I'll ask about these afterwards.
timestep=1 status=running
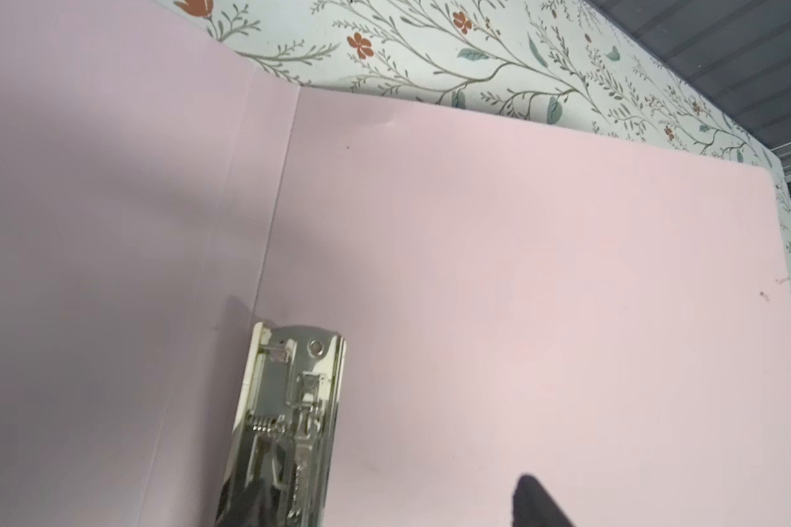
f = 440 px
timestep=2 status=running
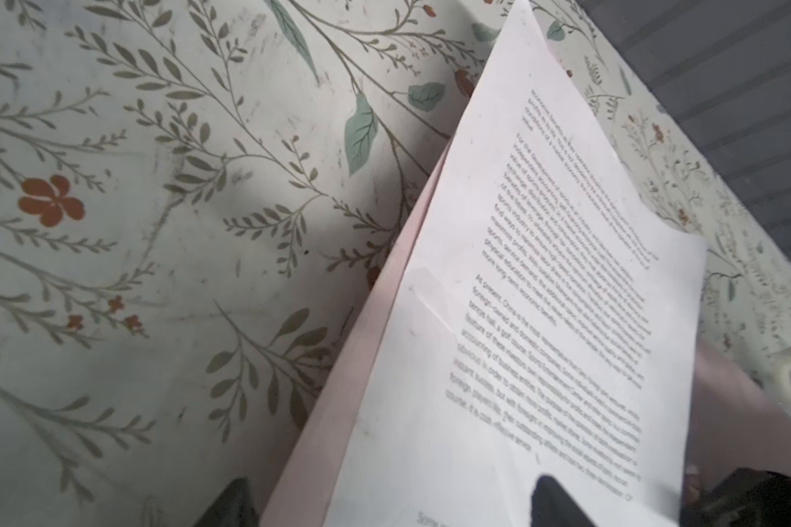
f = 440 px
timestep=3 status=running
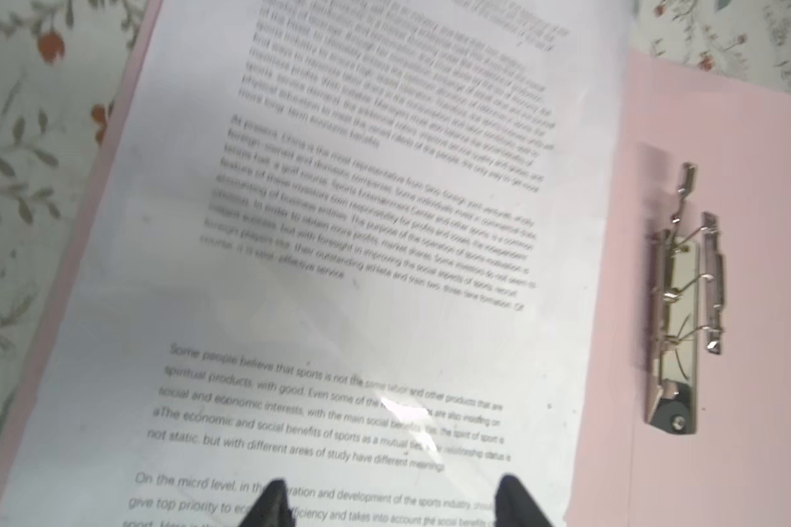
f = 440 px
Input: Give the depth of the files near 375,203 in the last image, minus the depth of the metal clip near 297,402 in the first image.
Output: 2.8 cm
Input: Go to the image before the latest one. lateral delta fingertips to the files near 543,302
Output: 7.4 cm to the right
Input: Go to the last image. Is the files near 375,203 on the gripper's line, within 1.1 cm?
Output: no
